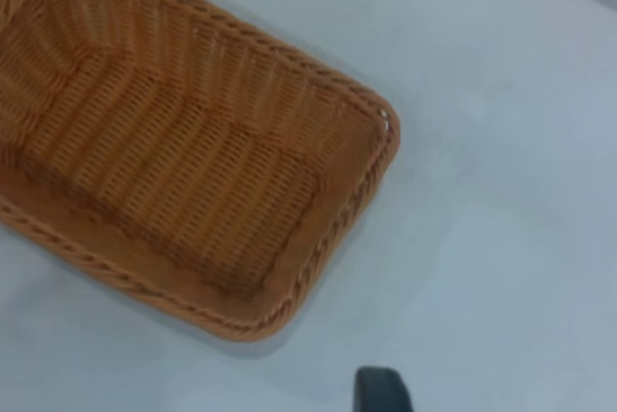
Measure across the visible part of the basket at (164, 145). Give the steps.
Real size ≈ 21.2 cm
Edges: (79, 266), (219, 9)
Size in the image = sqrt((219 - 79)^2 + (266 - 9)^2) = 293 px
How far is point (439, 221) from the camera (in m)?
0.550
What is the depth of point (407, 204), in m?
0.555
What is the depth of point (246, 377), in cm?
51.6
